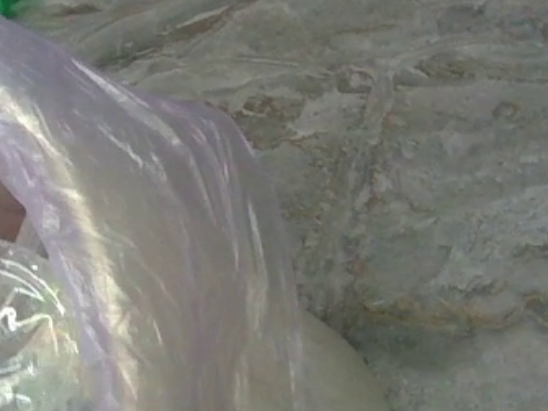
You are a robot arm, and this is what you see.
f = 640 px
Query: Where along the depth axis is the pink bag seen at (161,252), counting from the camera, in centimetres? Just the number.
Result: 13.5
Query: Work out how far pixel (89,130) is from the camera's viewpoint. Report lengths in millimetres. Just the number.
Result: 141
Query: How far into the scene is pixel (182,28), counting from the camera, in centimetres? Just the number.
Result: 55.1
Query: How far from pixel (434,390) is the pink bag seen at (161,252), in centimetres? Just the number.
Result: 28.9
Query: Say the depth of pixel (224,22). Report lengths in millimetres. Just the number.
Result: 533
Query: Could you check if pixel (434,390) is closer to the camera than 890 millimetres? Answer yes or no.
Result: Yes
